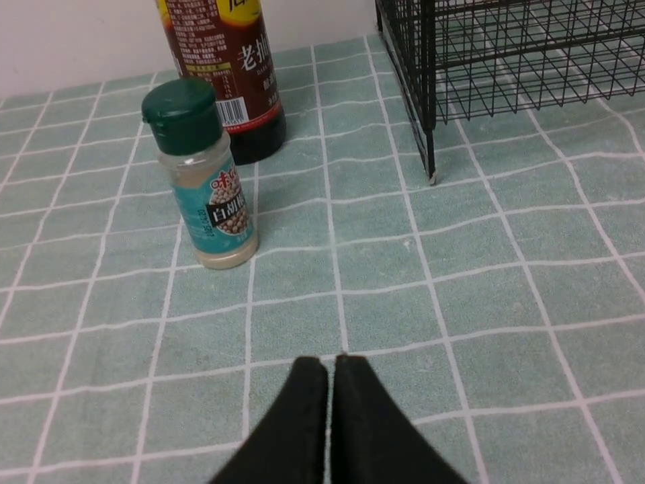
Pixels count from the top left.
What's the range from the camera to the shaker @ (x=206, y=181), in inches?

About 12.2 in

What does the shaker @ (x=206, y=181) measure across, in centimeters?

About 3.4 cm

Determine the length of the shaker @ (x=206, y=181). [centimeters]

About 10.6 cm

